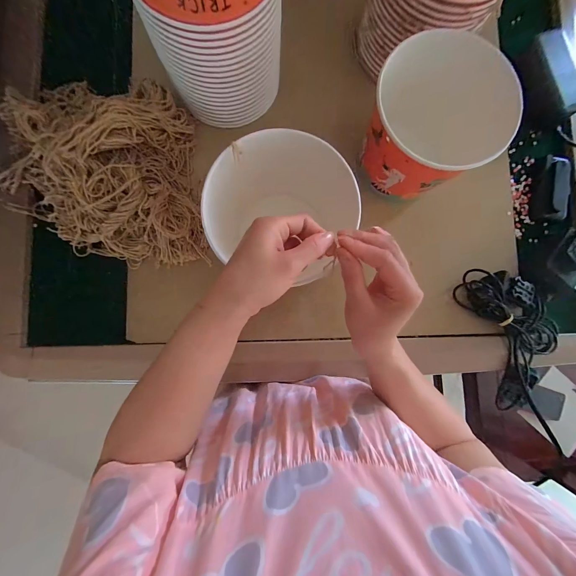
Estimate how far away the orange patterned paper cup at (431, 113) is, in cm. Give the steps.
Edge pixels: (418, 32), (417, 196)
Actual size ~ 21.2 cm
Apparent size = sqrt((418 - 417)**2 + (196 - 32)**2) = 164 px
Focal length ~ 280 px
Depth = focal length * actual size / apparent size = 280 * 21.2 / 164 = 36.2 cm
